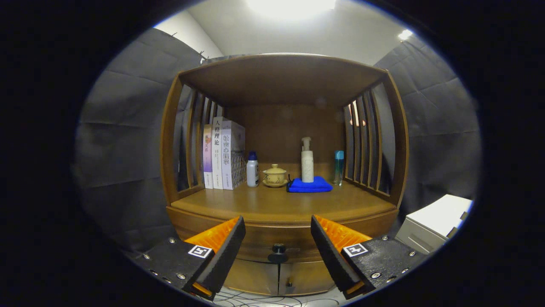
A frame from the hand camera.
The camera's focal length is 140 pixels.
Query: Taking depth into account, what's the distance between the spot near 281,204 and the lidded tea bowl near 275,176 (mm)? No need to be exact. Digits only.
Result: 145
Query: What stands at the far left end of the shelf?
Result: A row of upright books stands there.
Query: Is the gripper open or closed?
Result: The gripper is open.
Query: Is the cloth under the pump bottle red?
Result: No, the cloth under the pump bottle is blue.
